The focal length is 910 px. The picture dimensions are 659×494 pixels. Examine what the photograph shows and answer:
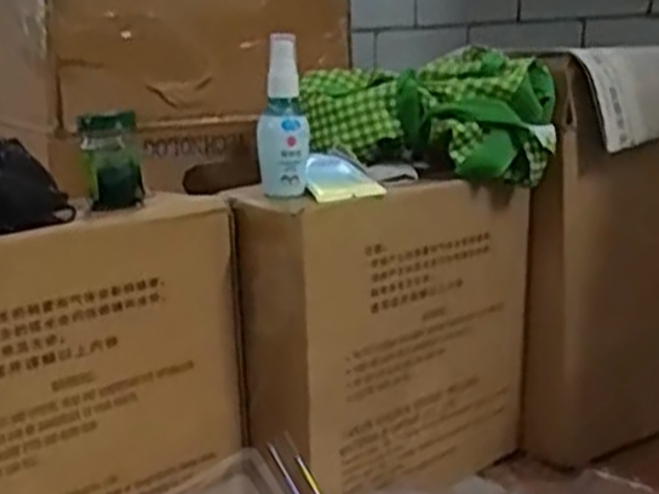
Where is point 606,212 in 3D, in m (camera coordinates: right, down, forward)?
(0.259, -0.032, 0.853)

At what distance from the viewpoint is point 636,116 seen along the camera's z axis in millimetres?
819

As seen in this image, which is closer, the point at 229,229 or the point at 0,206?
the point at 0,206

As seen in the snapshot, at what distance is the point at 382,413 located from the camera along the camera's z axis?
736 mm

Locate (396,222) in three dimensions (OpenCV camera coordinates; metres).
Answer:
(0.053, -0.019, 0.712)

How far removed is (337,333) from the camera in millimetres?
684

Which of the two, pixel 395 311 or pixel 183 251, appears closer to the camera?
pixel 183 251

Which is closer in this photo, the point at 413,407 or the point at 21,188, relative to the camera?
the point at 21,188

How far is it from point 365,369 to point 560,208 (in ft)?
0.782

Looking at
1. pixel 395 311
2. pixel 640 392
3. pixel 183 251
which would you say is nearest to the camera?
pixel 183 251

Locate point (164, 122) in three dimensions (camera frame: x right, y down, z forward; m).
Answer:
(-0.157, -0.118, 0.860)

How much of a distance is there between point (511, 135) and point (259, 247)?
0.239m

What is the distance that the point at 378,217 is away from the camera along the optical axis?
0.699 meters

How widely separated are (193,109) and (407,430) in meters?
0.369

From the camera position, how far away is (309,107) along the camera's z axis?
2.636ft

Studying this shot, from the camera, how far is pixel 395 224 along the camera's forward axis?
27.98 inches

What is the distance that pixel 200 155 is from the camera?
90.6 centimetres

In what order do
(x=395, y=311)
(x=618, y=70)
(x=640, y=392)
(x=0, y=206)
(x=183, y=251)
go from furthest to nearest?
(x=640, y=392) > (x=618, y=70) > (x=395, y=311) > (x=183, y=251) > (x=0, y=206)

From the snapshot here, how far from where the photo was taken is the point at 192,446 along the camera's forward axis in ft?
2.237

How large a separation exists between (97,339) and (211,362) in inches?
3.87

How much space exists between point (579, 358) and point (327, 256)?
0.314 m

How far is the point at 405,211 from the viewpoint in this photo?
716mm

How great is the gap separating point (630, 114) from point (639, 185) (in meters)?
0.095
